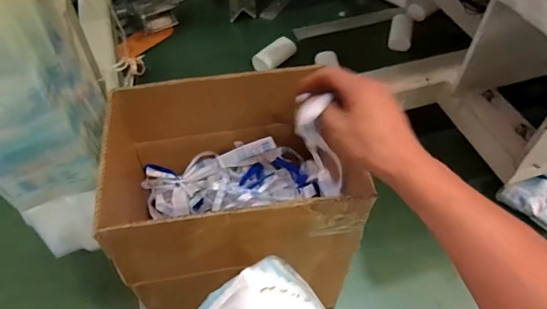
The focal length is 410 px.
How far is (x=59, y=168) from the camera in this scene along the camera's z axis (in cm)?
53.3

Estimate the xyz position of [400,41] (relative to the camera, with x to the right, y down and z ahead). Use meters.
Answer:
(0.398, -0.356, 1.310)

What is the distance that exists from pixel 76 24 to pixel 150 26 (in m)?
0.780

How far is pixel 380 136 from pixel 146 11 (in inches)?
47.69

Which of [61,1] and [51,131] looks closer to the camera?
[51,131]

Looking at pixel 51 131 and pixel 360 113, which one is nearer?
pixel 360 113

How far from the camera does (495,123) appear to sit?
80.8 cm

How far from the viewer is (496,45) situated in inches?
29.70

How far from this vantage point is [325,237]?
0.556m

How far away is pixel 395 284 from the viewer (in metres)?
0.826

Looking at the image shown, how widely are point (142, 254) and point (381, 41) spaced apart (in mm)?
1074

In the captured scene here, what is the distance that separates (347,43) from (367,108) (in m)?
0.975

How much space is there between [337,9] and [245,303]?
1.296m

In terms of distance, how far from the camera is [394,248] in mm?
833

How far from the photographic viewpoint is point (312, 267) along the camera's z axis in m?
0.605

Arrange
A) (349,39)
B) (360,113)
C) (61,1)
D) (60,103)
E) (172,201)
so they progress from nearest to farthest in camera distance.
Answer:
(360,113) → (60,103) → (61,1) → (172,201) → (349,39)

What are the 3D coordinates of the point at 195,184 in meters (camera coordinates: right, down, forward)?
(-0.140, 0.054, 0.726)

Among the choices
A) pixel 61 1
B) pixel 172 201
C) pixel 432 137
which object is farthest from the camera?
pixel 432 137

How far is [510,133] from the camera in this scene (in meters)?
0.789

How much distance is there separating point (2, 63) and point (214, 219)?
0.278 meters

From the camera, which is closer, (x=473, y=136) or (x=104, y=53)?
(x=473, y=136)

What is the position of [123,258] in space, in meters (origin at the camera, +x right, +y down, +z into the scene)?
(-0.188, 0.130, 0.503)

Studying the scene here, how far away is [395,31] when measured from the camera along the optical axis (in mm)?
1316
